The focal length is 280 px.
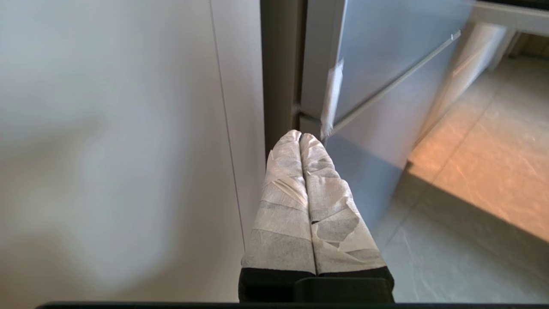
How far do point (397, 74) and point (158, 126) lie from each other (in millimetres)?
426

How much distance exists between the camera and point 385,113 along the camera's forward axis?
21.40 inches

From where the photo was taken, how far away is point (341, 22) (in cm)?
28.1

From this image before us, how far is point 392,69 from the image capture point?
469mm

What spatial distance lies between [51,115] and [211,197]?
19.3cm

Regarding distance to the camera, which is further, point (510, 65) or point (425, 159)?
point (510, 65)

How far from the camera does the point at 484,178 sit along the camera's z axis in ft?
4.415

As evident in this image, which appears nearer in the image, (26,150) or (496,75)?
(26,150)

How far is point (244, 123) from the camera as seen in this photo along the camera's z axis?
0.348m

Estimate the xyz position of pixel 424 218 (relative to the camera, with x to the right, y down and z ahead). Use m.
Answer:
(0.643, 0.259, 1.187)

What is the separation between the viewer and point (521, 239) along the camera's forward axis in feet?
3.625

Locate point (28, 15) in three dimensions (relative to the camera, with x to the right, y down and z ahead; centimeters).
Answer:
(-15.3, -8.9, 17.2)

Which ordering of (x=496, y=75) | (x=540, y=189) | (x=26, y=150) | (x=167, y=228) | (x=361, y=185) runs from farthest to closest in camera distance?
(x=496, y=75)
(x=540, y=189)
(x=361, y=185)
(x=167, y=228)
(x=26, y=150)

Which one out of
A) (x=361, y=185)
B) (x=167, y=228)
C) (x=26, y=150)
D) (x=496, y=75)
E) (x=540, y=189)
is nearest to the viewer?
(x=26, y=150)

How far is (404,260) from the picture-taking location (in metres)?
1.056

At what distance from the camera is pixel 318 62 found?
0.327 meters

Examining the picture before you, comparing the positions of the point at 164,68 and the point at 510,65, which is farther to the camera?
the point at 510,65

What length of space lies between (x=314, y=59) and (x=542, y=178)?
1619 millimetres

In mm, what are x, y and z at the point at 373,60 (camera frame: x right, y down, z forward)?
(138, -137, 388)

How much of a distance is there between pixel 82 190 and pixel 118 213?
0.156ft

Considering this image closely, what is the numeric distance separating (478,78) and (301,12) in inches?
92.05

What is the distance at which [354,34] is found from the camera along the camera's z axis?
0.313 metres

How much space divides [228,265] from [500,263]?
3.632 feet
